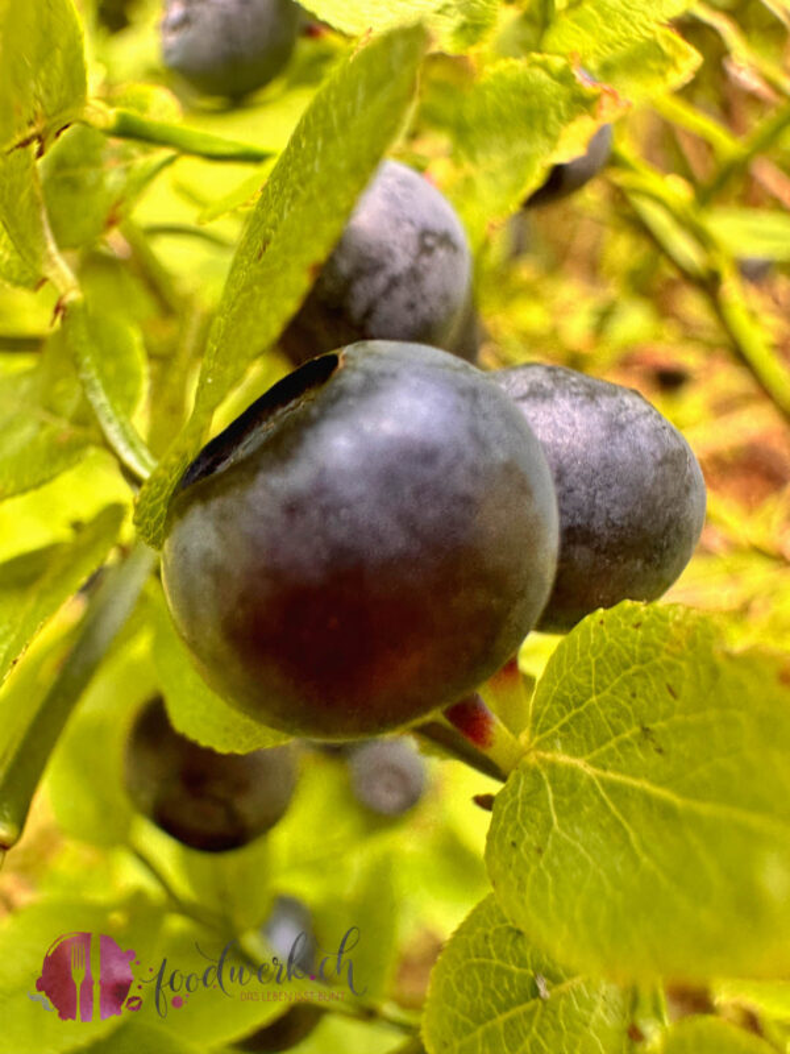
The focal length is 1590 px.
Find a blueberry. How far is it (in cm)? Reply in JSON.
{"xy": [364, 543], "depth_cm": 3.5}
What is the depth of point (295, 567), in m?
0.04
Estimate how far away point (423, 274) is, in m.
0.05
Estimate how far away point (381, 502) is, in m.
0.04
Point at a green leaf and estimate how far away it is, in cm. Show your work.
Location: (294, 229)
Opposite edges: (140, 530), (400, 32)
Apparent size = sqrt((400 - 140)^2 + (530 - 32)^2) = 562 px
Physical size ≈ 1.2 cm
Depth = focal length * physical size / apparent size = 1590 * 1.2 / 562 = 3.4 cm
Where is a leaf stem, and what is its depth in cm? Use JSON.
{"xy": [171, 136], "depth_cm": 4.9}
